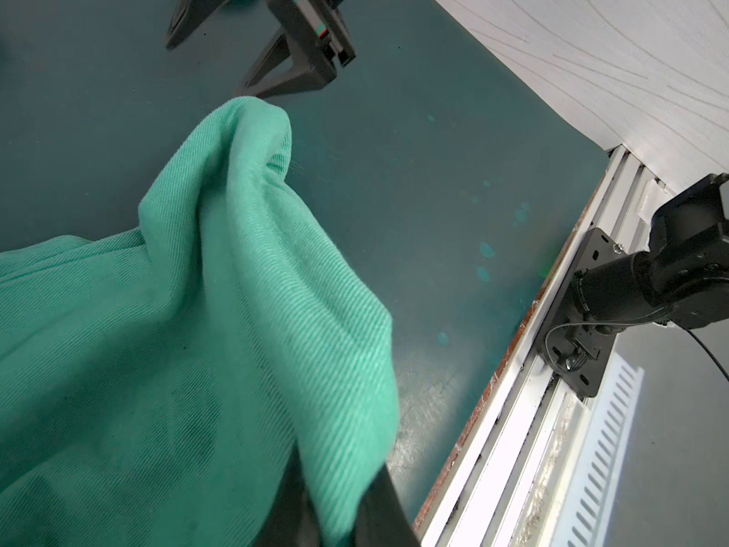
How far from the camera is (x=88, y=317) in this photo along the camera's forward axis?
6.92 inches

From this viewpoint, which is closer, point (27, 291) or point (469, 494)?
point (27, 291)

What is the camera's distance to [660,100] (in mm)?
430

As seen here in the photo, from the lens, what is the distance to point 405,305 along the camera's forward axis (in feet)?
0.917

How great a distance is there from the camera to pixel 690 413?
0.355m

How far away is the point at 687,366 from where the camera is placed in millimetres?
377

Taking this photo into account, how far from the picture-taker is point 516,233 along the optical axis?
36.0 cm

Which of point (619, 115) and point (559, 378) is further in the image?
point (619, 115)

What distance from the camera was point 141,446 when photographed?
0.573 ft

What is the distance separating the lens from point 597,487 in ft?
0.933

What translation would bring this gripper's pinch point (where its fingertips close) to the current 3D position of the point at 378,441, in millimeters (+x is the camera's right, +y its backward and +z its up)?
(11, 18, 9)

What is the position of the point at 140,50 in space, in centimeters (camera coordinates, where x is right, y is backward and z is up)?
(-20.9, -26.5, 19.5)

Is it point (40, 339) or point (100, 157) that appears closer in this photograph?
point (40, 339)

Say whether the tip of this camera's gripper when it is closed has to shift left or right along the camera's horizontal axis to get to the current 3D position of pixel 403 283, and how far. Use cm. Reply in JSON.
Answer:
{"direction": "right", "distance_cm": 4.3}

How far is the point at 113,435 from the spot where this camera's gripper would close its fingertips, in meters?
0.169

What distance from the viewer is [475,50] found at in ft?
1.520

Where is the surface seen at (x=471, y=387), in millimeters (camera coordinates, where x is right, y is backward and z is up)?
(92, -277, -93)

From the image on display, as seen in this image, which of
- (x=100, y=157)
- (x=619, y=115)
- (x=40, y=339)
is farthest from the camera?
(x=619, y=115)

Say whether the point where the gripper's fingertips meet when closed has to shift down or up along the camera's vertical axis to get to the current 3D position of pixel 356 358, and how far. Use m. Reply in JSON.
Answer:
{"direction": "up", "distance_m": 0.026}

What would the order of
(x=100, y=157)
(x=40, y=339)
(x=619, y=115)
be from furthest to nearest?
(x=619, y=115) > (x=100, y=157) > (x=40, y=339)

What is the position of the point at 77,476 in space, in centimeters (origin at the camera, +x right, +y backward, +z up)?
(-16.1, -16.0, -10.7)

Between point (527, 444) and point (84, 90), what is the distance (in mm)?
468

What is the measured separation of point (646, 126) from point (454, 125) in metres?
0.291

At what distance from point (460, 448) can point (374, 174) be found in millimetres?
244

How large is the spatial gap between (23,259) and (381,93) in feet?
1.168

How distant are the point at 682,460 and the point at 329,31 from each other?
47.3 cm

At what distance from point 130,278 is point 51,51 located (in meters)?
0.214
